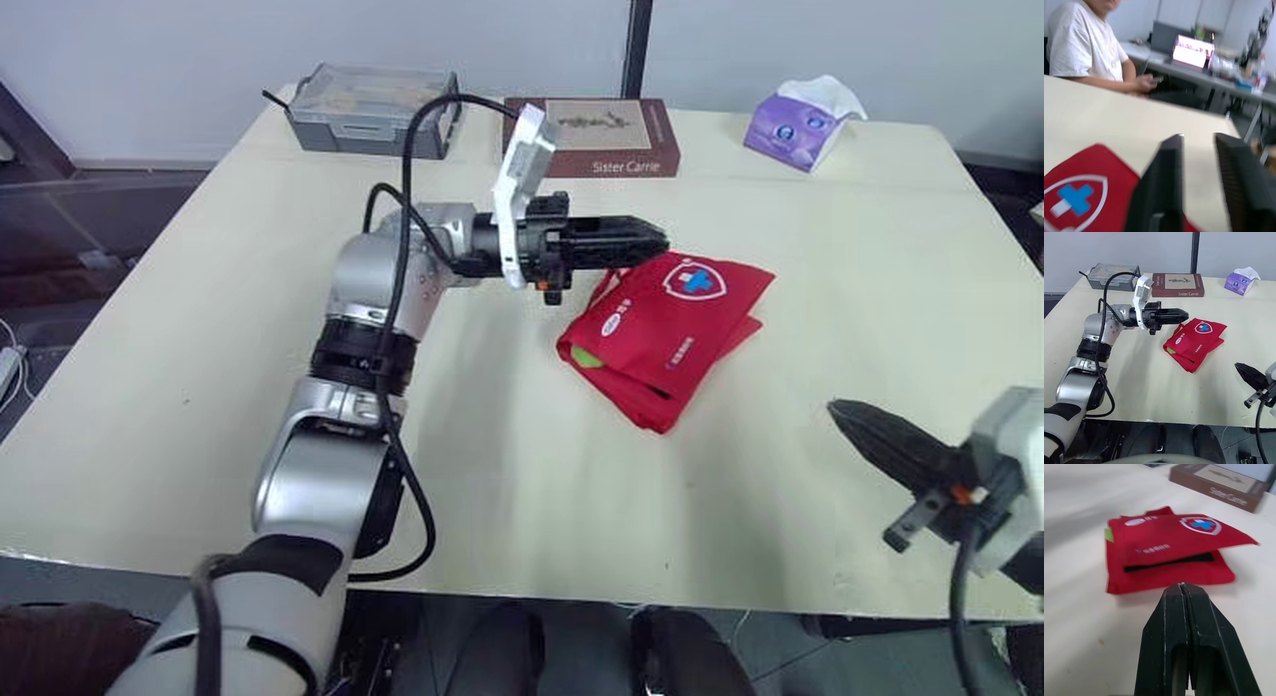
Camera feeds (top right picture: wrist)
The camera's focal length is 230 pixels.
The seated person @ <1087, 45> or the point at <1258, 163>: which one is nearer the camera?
The point at <1258, 163> is closer.
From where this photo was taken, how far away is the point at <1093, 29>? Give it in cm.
The camera is 91.7 centimetres from the point at <1093, 29>.
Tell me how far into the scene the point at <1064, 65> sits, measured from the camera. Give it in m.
Estimated at 0.855 metres.
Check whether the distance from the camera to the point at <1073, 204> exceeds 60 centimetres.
no
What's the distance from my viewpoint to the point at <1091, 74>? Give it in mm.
Around 939 millimetres.
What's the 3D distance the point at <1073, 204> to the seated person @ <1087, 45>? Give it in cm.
Somewhere around 75.8 centimetres.
